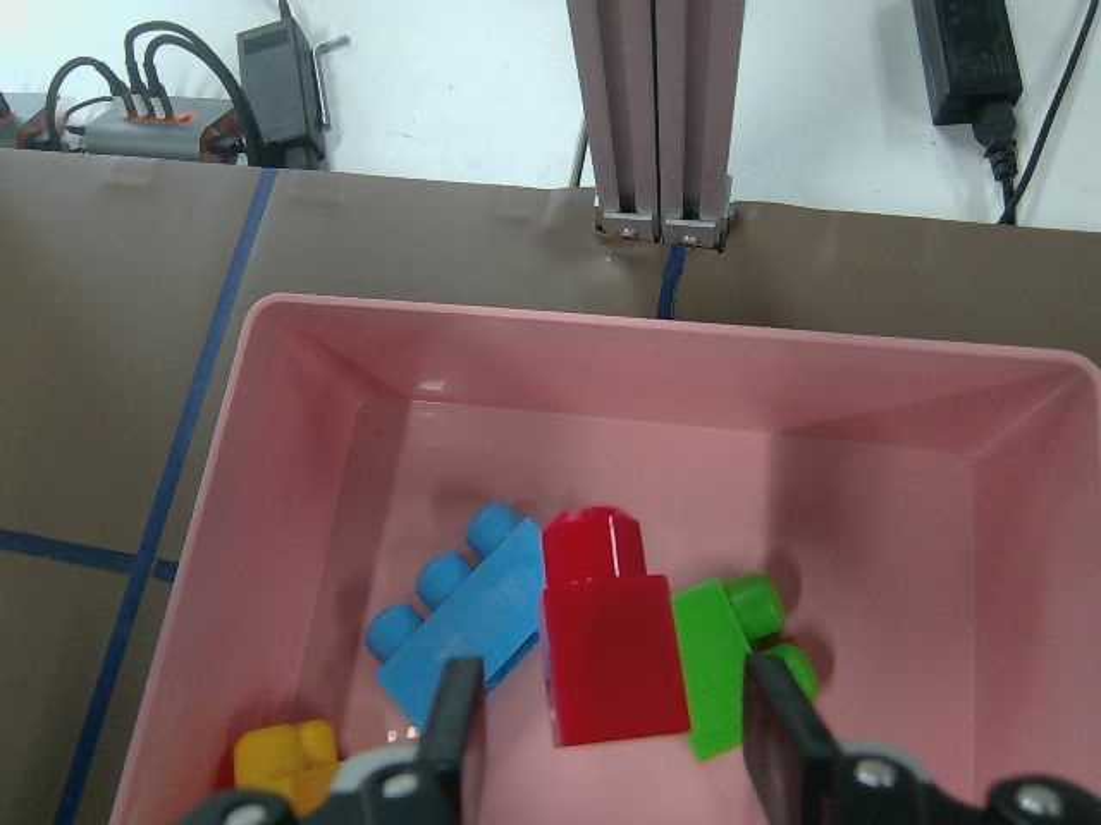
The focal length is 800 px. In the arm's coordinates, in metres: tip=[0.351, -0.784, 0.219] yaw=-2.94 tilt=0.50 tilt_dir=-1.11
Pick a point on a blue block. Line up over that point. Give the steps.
Blue block: at (487, 602)
Going straight down, the gripper lands at: (620, 702)
Offset right in the picture ≈ -0.067 m
Offset up in the picture ≈ 0.045 m
Picture right, in the arm's axes = (cos(yaw), sin(yaw)) = (cos(-2.94), sin(-2.94)) = (-0.980, -0.200)
Picture up, in the arm's axes = (-sin(yaw), cos(yaw)) = (0.200, -0.980)
Move = offset right × picture right + offset up × picture up = -0.067 × (-0.980, -0.200) + 0.045 × (0.200, -0.980) = (0.075, -0.031) m
New position = tip + move = (0.351, -0.784) + (0.075, -0.031) = (0.426, -0.815) m
Distance to move = √(0.075² + (-0.031)²) = 0.081 m
Lined up already (within 0.02 m)? 0.081 ≥ 0.02, so no
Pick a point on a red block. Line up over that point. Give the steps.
Red block: at (609, 635)
Going straight down, the gripper lands at: (620, 702)
Offset right in the picture ≈ -0.002 m
Offset up in the picture ≈ 0.015 m
Picture right, in the arm's axes = (cos(yaw), sin(yaw)) = (cos(-2.94), sin(-2.94)) = (-0.980, -0.200)
Picture up, in the arm's axes = (-sin(yaw), cos(yaw)) = (0.200, -0.980)
Move = offset right × picture right + offset up × picture up = -0.002 × (-0.980, -0.200) + 0.015 × (0.200, -0.980) = (0.005, -0.014) m
New position = tip + move = (0.351, -0.784) + (0.005, -0.014) = (0.356, -0.798) m
Distance to move = √(0.005² + (-0.014)²) = 0.015 m
Lined up already (within 0.02 m)? 0.015 < 0.02, so yes
